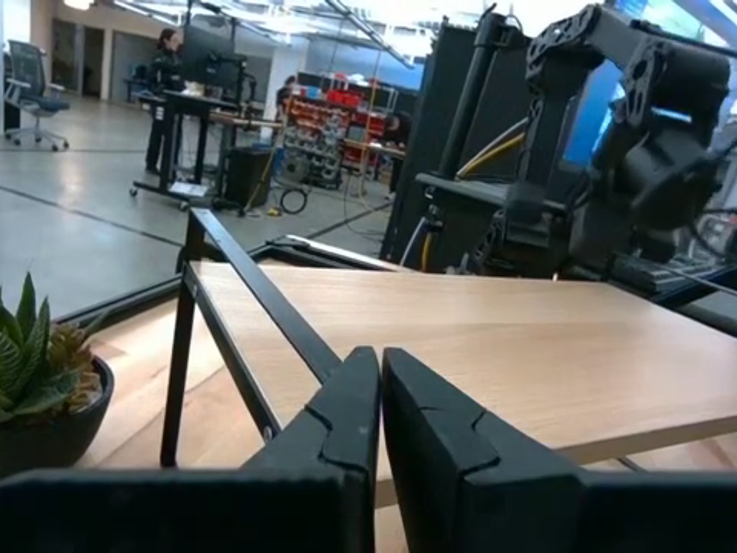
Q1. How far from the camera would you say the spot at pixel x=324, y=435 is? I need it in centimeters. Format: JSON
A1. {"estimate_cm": 6.6}

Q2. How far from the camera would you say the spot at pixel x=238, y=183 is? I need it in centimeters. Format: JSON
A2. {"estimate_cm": 343.1}

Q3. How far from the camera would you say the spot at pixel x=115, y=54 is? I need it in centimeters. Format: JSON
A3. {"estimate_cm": 413.3}

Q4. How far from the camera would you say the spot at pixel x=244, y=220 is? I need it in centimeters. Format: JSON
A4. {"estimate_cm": 315.5}

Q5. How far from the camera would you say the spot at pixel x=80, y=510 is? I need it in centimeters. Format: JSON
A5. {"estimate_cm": 3.4}

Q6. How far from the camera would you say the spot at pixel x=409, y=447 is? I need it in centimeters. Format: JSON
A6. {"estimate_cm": 8.3}

